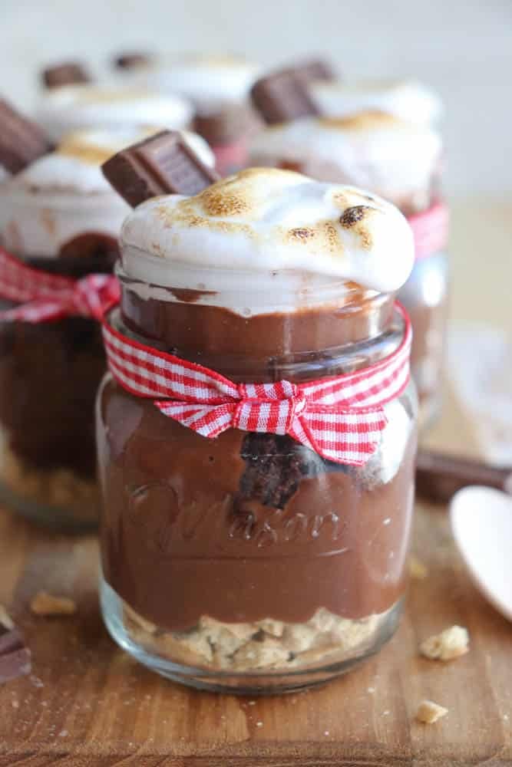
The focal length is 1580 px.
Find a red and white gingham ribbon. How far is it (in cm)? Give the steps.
Position in the image: (266, 405)
Edge pixels: (112, 373), (384, 412)
Size in the image = sqrt((384 - 112)**2 + (412 - 373)**2) = 275 px
Actual size ~ 5.7 cm
Depth = focal length * actual size / size in the image = 1580 * 5.7 / 275 = 32.7 cm
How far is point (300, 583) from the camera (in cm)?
33.6
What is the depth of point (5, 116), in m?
0.400
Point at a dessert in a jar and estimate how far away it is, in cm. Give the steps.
Position in the image: (258, 433)
Edge pixels: (242, 690), (269, 169)
Size in the image = sqrt((269 - 242)**2 + (690 - 169)**2) = 522 px
Actual size ~ 11.0 cm
Depth = focal length * actual size / size in the image = 1580 * 11.0 / 522 = 33.3 cm
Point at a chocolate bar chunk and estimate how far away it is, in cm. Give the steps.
Position in the image: (158, 169)
Edge pixels: (103, 172), (213, 170)
Size in the image = sqrt((213 - 103)**2 + (172 - 170)**2) = 110 px
Actual size ~ 2.4 cm
Depth = focal length * actual size / size in the image = 1580 * 2.4 / 110 = 34.5 cm
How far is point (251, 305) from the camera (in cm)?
32.1
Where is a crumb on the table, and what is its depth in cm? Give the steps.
Position in the image: (446, 644)
Edge pixels: (421, 653), (468, 636)
Size in the image = sqrt((468 - 421)**2 + (653 - 636)**2) = 50 px
Actual size ~ 1.1 cm
Depth = focal length * actual size / size in the image = 1580 * 1.1 / 50 = 34.8 cm
